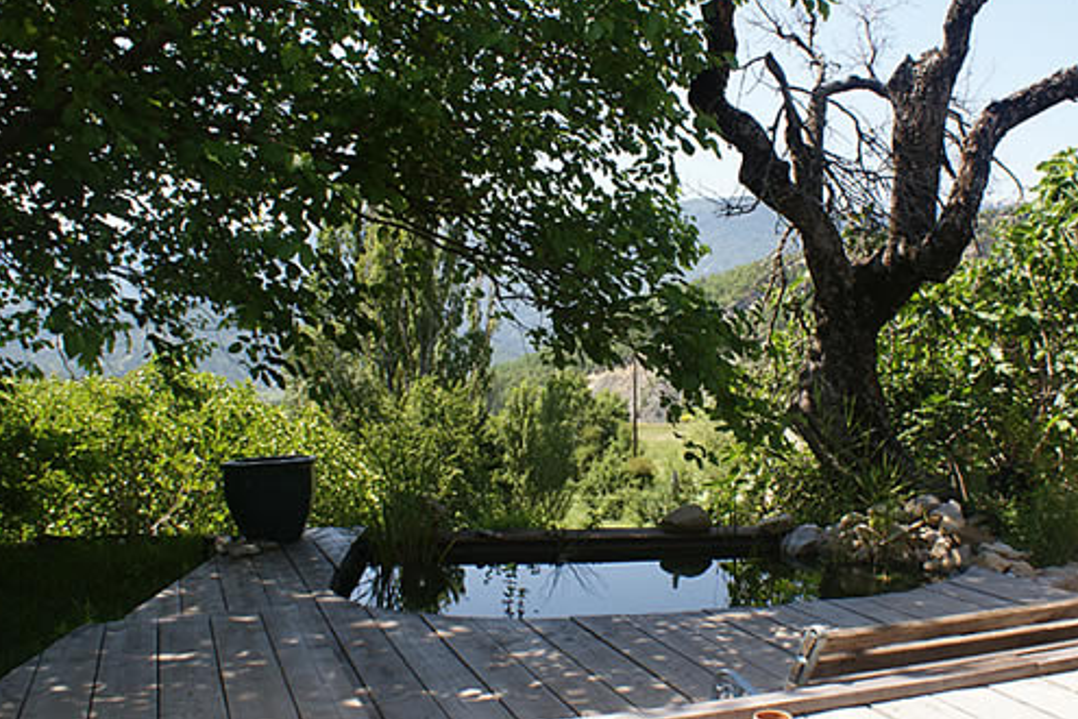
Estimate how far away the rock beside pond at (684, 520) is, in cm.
589.5
